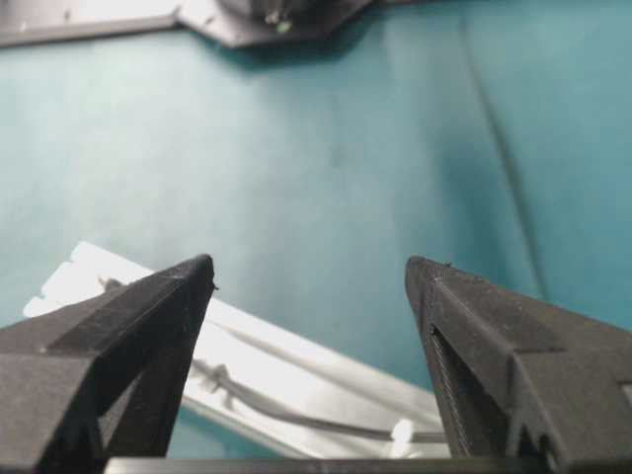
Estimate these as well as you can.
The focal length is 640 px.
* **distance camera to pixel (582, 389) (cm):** 7.8
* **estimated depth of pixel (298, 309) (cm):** 42.4
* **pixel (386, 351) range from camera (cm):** 40.0
